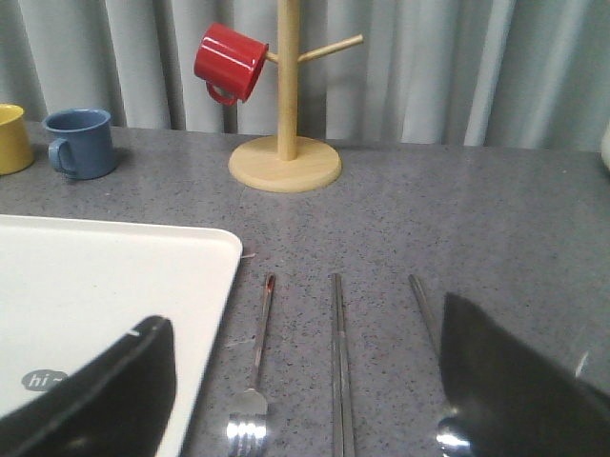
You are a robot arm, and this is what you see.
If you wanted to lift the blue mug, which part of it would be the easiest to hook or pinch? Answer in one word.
Handle

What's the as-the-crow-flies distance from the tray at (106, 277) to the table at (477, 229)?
37.7 centimetres

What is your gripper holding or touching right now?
Your gripper isn't holding anything.

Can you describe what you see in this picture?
A dark speckled tabletop holds a white tray, some thin-handled utensils, a wooden stand with a red mug hanging on it, and blue and yellow mugs, with a grey curtain behind and two dark gripper fingers in front.

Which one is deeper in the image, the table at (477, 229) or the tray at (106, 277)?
the table

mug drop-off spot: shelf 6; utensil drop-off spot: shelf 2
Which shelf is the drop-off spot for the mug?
Shelf 6

